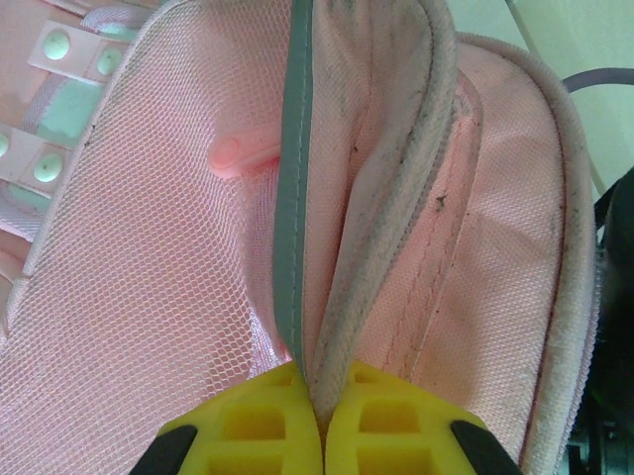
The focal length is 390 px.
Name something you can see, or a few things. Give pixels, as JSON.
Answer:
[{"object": "narrow grey-green trim band", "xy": [294, 198]}]

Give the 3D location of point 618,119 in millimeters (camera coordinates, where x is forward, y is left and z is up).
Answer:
(551, -431, 169)

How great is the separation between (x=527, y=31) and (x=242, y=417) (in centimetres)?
75.2

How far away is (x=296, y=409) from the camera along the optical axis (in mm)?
69

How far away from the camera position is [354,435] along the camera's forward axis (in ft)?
0.20

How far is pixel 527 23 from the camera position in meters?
0.64

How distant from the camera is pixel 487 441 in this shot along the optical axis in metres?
0.06

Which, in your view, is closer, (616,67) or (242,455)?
(242,455)

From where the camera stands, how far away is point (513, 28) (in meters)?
0.59

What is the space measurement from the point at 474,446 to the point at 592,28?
28.14 inches

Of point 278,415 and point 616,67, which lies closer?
point 278,415

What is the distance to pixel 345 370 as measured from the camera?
76mm

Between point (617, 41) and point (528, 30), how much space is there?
5.25 inches

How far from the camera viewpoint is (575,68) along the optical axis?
588 millimetres

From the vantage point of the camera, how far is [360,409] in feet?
0.23

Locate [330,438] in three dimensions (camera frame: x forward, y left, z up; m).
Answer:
(0.061, -0.002, -0.032)

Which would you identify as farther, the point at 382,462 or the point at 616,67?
the point at 616,67
